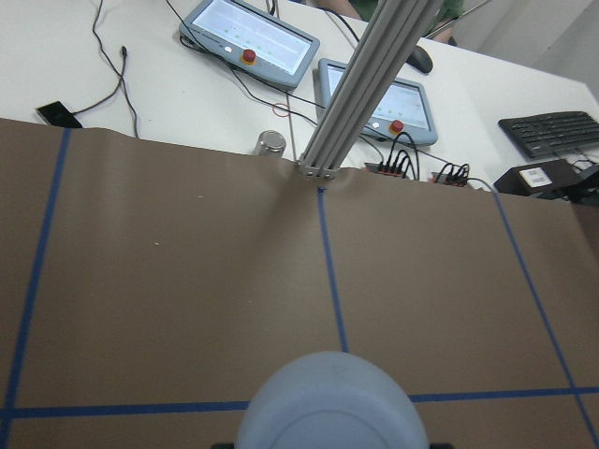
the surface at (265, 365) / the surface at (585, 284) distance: 58 cm
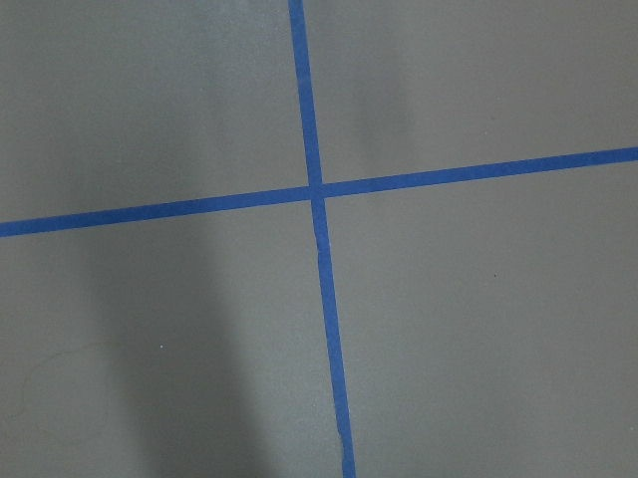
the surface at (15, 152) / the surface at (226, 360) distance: 21 cm
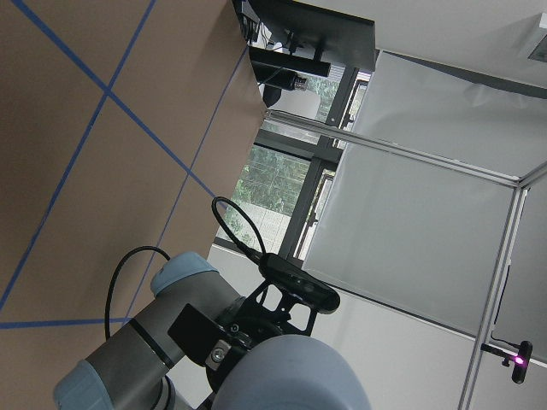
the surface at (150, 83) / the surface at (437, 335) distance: 231 cm
